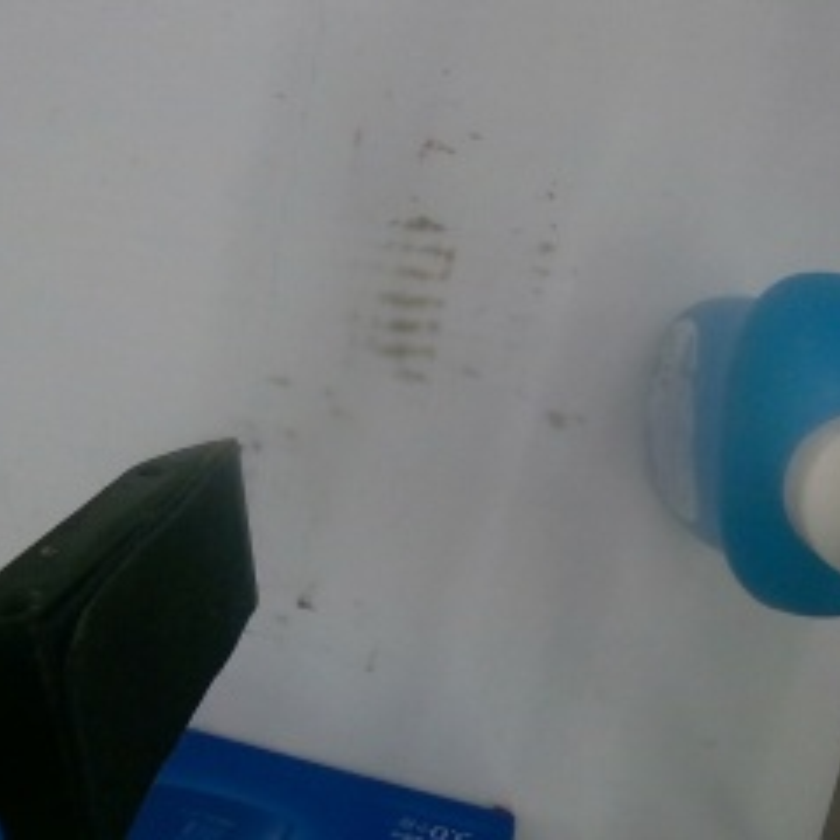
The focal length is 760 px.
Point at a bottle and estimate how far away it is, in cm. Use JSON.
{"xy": [796, 463], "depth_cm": 15.8}
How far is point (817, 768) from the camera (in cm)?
34.6
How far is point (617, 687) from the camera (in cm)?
34.7
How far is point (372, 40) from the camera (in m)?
0.328
